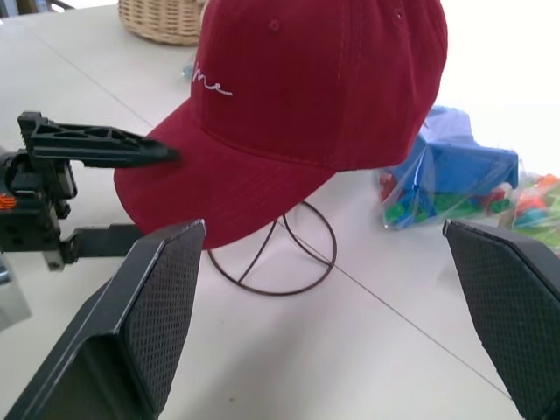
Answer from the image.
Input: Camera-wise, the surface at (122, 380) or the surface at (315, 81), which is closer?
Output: the surface at (122, 380)
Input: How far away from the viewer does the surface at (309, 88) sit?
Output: roughly 19.1 centimetres
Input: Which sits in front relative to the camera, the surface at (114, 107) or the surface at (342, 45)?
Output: the surface at (342, 45)
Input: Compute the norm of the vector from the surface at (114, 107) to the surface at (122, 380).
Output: roughly 56.5 centimetres
